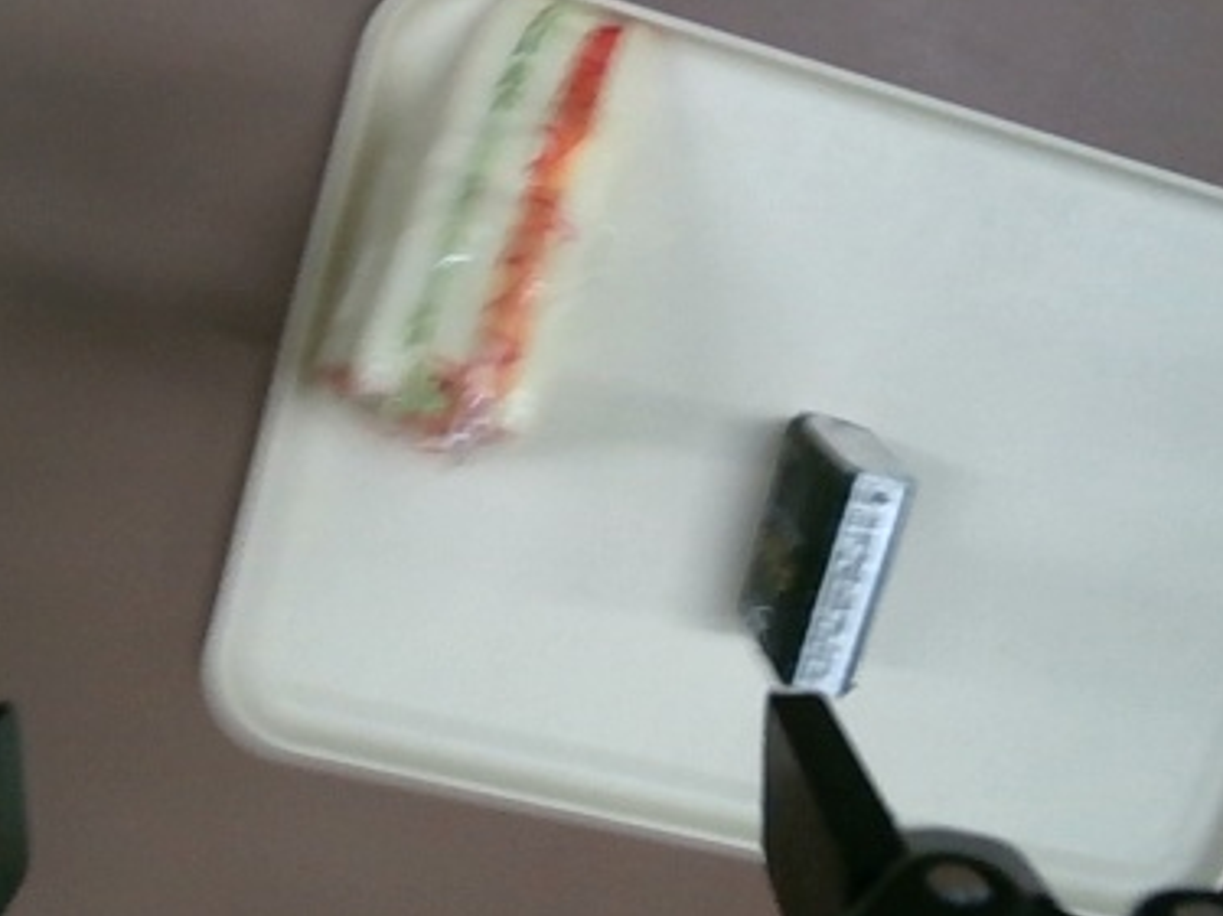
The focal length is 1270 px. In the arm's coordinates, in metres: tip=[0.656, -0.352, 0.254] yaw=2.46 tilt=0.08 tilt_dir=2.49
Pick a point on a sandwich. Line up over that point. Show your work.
Sandwich: at (474, 259)
Spot straight below the gripper: (467, 380)
Offset right in the picture ≈ 0.003 m
Offset up in the picture ≈ 0.031 m
Picture right, in the arm's axes = (cos(yaw), sin(yaw)) = (cos(2.46), sin(2.46)) = (-0.777, 0.630)
Picture up, in the arm's axes = (-sin(yaw), cos(yaw)) = (-0.630, -0.777)
Move = offset right · picture right + offset up · picture up = 0.003 · (-0.777, 0.630) + 0.031 · (-0.630, -0.777) = (-0.022, -0.022) m
Goal = tip + move = (0.656, -0.352) + (-0.022, -0.022) = (0.634, -0.374) m
Length of the move = √((-0.022)² + (-0.022)²) = 0.031 m
Lined up already (within 0.02 m)? 0.031 ≥ 0.02, so no
